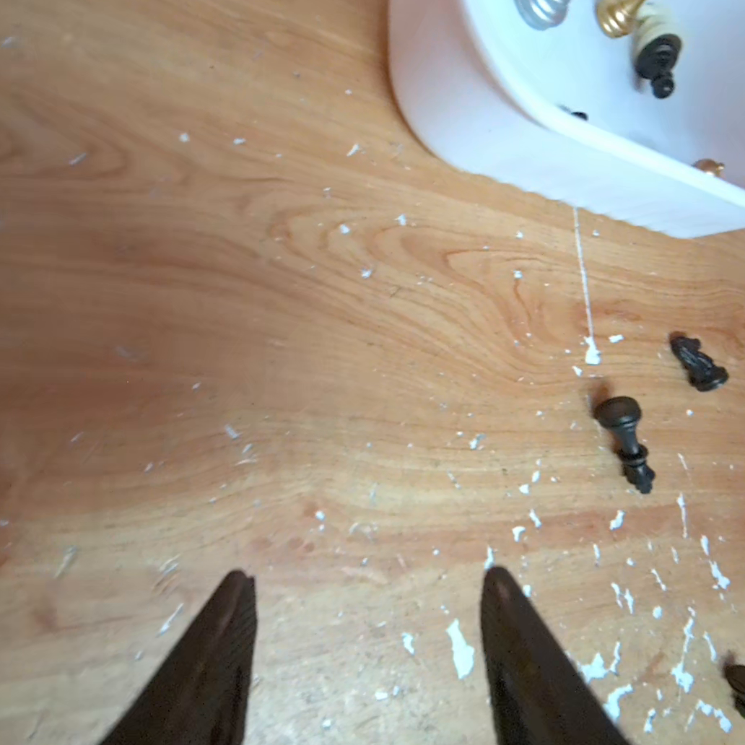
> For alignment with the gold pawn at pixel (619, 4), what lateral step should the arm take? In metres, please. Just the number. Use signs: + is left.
-0.141
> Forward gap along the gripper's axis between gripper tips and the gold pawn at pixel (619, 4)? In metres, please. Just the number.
0.251
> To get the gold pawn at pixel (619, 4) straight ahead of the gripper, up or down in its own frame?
up
